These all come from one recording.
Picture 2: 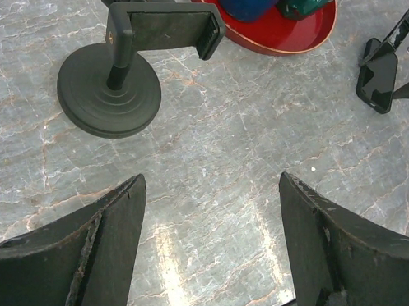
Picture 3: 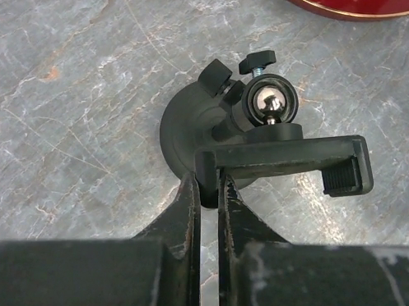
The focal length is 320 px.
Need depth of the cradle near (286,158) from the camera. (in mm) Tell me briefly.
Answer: About 128 millimetres.
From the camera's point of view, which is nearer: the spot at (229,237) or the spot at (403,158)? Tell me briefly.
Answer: The spot at (229,237) sits closer.
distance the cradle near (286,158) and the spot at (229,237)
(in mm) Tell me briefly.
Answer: It's about 58 millimetres.
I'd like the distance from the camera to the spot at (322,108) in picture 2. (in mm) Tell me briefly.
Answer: It's roughly 502 millimetres from the lens.
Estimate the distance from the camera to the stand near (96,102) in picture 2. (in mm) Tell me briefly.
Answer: Close to 342 millimetres.
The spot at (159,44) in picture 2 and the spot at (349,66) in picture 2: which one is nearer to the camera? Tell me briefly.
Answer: Pretty sure it's the spot at (159,44) in picture 2.
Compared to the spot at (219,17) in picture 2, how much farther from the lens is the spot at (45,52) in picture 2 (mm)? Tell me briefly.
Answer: About 137 millimetres.
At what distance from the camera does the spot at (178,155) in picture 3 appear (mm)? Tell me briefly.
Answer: Roughly 305 millimetres from the viewpoint.
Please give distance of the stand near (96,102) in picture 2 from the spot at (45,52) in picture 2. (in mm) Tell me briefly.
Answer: About 81 millimetres, straight-line.
